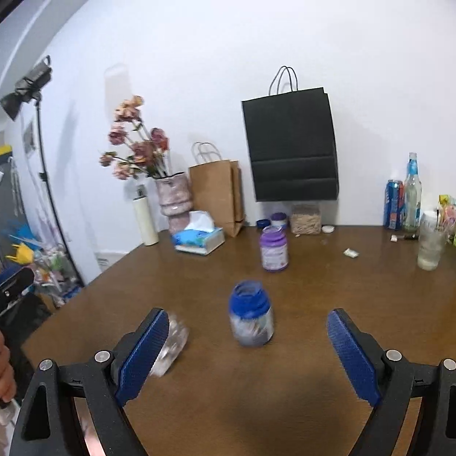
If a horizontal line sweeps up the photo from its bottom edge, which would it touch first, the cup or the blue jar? the blue jar
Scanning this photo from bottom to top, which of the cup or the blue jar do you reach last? the cup
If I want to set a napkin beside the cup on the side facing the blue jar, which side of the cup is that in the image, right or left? left
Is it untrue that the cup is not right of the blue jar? yes
